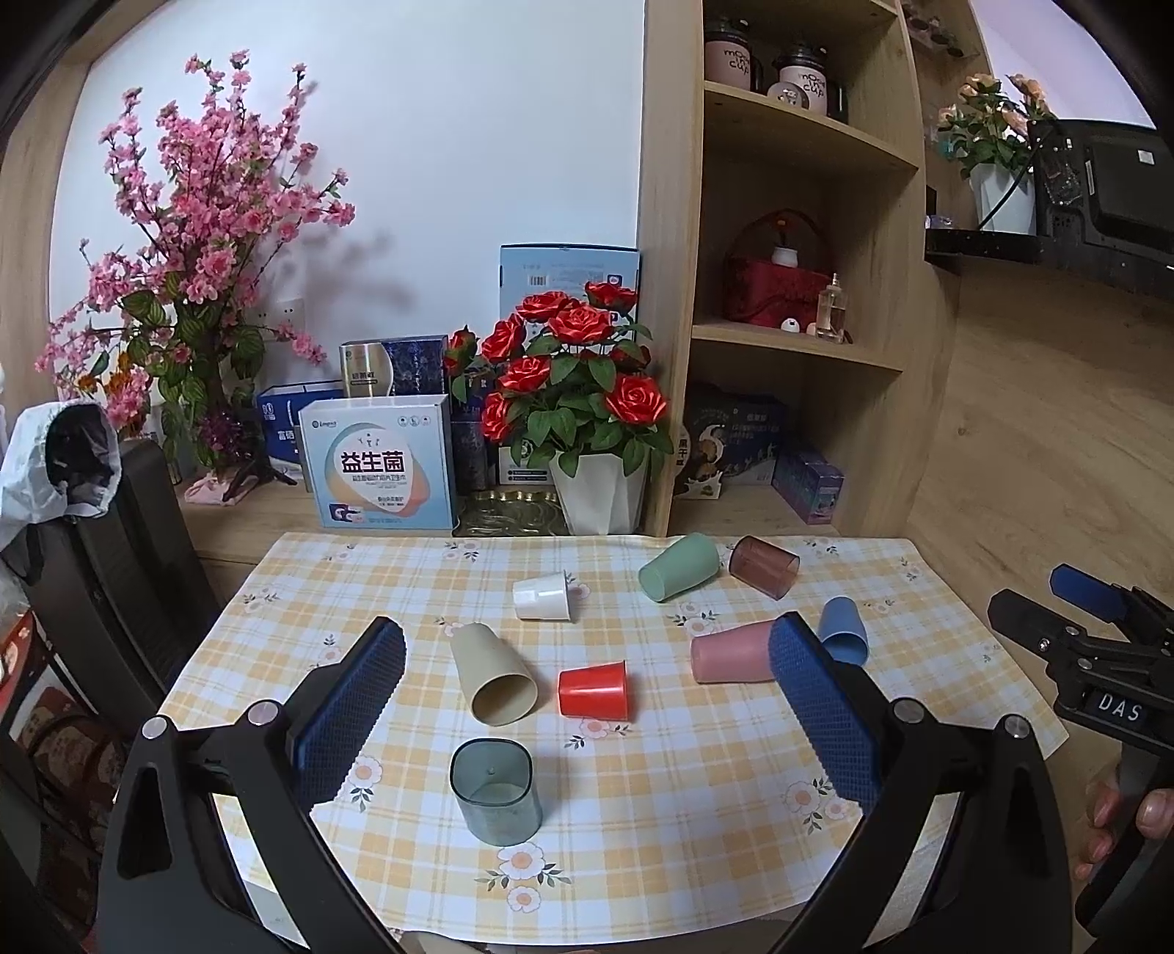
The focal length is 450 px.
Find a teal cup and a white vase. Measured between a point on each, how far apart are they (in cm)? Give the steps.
Teal cup: at (690, 561), depth ≈ 60.0 cm
White vase: at (601, 501), depth ≈ 70.1 cm
Offset in the image plane ≈ 14.3 cm
Depth offset = 70.1 − 60.0 = 10.1 cm
Straight-line distance = √(offset in the image plane² + depth offset²) = √(14.3² + 10.1²) = 17.5 cm
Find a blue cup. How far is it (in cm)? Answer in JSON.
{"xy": [841, 617], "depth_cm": 47.3}
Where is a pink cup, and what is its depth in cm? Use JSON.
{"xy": [735, 654], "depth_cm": 44.4}
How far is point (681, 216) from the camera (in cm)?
53.5
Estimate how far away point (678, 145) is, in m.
0.511
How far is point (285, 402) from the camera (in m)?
0.846
